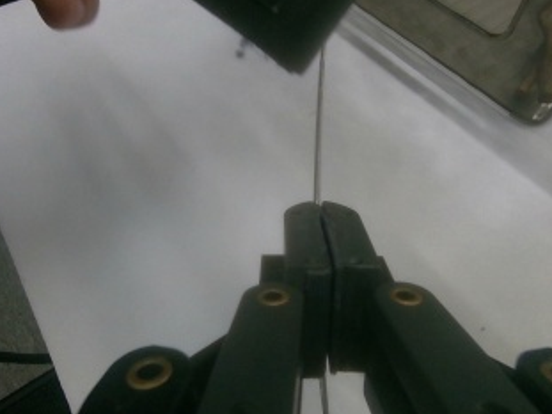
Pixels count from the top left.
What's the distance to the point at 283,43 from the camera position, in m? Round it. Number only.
0.08
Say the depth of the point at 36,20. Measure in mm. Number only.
252
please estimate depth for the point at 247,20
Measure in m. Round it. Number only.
0.08
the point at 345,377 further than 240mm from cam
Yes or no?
No.
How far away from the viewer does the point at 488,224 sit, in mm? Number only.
167
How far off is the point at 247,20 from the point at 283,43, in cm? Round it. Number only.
1
